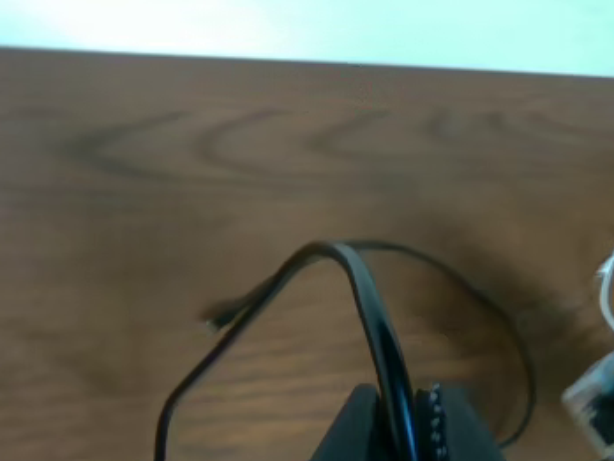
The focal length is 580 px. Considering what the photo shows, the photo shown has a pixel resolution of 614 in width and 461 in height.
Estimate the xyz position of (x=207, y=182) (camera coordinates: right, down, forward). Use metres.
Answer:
(-0.081, -0.040, 0.501)

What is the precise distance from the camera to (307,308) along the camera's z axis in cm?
47.0

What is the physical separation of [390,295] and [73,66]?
332 mm

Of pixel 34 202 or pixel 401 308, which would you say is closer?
pixel 34 202

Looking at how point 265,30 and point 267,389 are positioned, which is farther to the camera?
point 265,30

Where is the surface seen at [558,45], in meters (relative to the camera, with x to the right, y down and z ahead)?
(0.310, -0.230, 0.662)

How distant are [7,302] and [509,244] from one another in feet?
1.397

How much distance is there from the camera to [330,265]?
1.622 ft

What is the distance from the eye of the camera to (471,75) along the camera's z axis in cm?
67.7

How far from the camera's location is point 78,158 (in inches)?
18.91

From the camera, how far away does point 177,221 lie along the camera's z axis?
47.7 cm

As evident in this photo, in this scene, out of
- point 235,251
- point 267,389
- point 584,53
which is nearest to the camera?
point 267,389

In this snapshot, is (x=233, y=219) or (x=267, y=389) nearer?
(x=267, y=389)

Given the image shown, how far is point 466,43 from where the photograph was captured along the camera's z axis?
24.39 inches

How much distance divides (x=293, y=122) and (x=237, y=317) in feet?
0.670

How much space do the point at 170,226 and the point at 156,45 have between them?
0.170m

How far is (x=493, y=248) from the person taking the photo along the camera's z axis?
0.554 metres

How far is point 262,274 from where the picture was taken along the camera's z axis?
0.474 m

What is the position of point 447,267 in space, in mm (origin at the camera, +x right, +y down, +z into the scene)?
(131, 35, 523)

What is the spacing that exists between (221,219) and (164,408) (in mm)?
153

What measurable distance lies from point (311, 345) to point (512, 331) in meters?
0.194

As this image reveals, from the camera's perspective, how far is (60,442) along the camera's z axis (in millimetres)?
384

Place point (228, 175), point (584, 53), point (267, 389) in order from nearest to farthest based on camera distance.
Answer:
1. point (267, 389)
2. point (228, 175)
3. point (584, 53)
